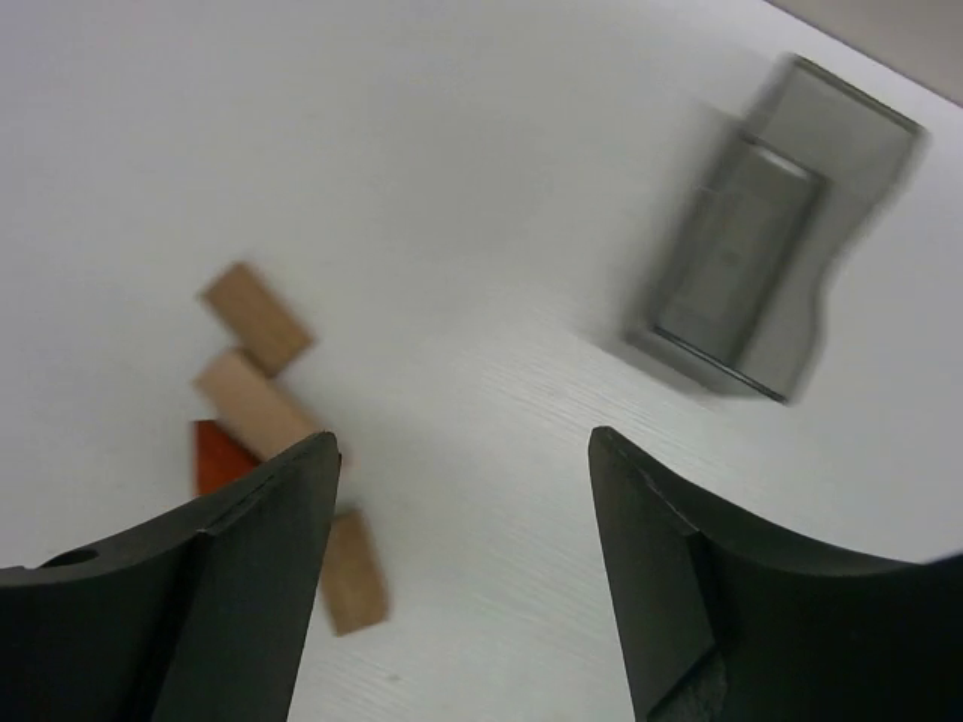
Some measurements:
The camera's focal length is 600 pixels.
(1) From the camera's perspective, should a hand pushing the long pale block @ column 262, row 417 sideways away from the gripper start on its right or left side?
Solution: right
(2) If a wipe transition reveals the image starting from the left edge, is the gripper revealed after or before the long pale block @ column 262, row 417?
Solution: after
(3) To spot the translucent dark grey bin @ column 820, row 151 near the end of an edge-to-edge sweep of the photo, should the sweep begin at the right or left edge?
Solution: left
(4) Would a rightward sideways sweep of the gripper, in the camera's view, be the direction that could clip the pale tan block @ column 273, row 337?
Solution: no
(5) Pulling the pale tan block @ column 273, row 337 to centre it in the picture: is the leading edge its right or left side?
Solution: right
(6) Is the pixel column number of the translucent dark grey bin @ column 820, row 151 higher than that of the image's centre column?
Solution: yes
